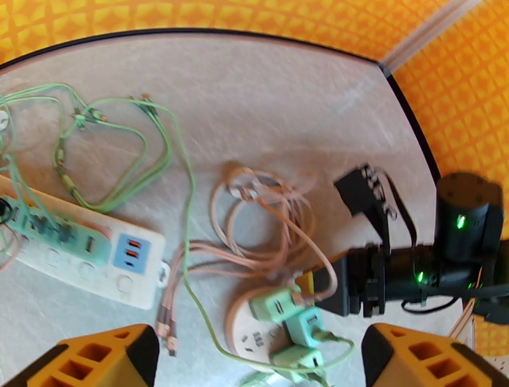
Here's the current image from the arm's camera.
Q1. After turning the image 90 degrees counterclockwise, is the teal plug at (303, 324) above or below the power strip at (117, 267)? Format: JSON
A1. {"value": "above"}

Q2. If you stuck a marker halfway between the power strip and the teal plug, which side of the marker would the teal plug be on, left or right? Format: JSON
A2. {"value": "right"}

